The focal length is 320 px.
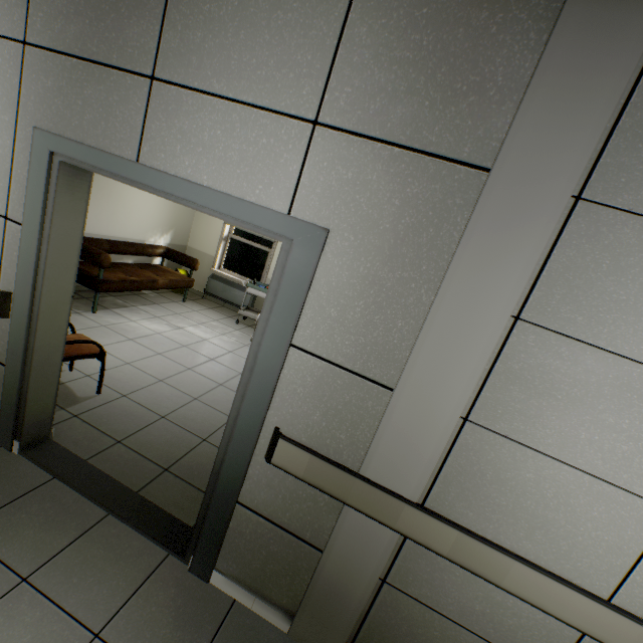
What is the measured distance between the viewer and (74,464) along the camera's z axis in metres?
2.37

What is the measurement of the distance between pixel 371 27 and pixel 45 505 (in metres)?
3.18

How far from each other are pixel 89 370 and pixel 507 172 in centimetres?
413

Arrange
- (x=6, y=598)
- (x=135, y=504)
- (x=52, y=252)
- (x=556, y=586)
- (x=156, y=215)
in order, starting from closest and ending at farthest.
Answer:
(x=556, y=586), (x=6, y=598), (x=52, y=252), (x=135, y=504), (x=156, y=215)

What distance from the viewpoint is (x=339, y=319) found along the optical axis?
1529 millimetres

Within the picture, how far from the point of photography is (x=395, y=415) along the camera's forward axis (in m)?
1.49

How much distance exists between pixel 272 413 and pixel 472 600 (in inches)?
51.1

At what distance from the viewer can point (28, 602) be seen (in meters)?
1.60

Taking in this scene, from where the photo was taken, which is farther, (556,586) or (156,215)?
(156,215)

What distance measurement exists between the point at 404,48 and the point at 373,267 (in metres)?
0.88

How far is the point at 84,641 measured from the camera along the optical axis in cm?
154

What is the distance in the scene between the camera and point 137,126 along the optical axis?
1.69 metres

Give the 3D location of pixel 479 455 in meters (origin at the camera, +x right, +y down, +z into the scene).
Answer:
(0.70, 0.60, 1.43)

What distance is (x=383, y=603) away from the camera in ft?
5.46

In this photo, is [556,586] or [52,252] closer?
[556,586]

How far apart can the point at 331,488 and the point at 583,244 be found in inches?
59.9

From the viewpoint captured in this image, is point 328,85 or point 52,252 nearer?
point 328,85

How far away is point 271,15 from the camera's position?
1.42 m

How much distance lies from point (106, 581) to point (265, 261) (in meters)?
6.01

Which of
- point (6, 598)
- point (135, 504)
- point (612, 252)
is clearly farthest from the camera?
point (135, 504)

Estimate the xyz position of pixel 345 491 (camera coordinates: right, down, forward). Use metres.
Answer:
(0.12, 0.84, 1.59)

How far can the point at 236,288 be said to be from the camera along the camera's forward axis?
7.14 m

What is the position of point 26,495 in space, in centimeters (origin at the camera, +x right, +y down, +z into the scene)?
(-190, 112, 207)
